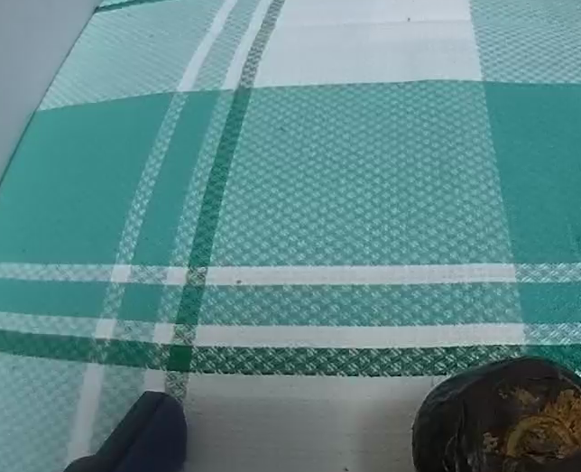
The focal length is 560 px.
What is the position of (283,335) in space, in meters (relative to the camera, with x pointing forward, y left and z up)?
(0.126, 0.002, -0.022)

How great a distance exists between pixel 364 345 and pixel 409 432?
0.88 inches

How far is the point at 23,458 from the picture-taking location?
118mm

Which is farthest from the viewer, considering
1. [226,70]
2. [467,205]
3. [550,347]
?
[226,70]

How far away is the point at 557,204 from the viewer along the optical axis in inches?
5.26

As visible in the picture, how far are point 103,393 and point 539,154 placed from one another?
0.433 feet

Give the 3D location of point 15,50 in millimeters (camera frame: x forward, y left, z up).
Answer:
(188, 109, 69)

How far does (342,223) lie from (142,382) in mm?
64

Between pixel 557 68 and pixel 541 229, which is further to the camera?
pixel 557 68

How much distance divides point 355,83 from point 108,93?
0.309 feet

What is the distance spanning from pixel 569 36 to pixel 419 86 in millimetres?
67

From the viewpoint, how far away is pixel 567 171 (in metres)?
0.14

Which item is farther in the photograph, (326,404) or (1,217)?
(1,217)

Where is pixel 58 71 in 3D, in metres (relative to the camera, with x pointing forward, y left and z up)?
(0.221, 0.104, 0.070)

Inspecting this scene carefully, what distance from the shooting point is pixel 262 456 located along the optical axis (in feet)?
0.36

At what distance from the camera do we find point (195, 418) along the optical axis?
0.12 meters

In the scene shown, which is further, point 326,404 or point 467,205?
point 467,205

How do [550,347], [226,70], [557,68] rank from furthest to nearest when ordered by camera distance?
[226,70], [557,68], [550,347]

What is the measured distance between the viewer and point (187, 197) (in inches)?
6.24

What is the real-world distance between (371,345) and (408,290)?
0.65 inches

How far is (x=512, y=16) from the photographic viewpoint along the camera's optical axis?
0.19m

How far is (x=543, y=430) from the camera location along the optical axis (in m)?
0.08

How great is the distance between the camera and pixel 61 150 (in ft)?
0.60
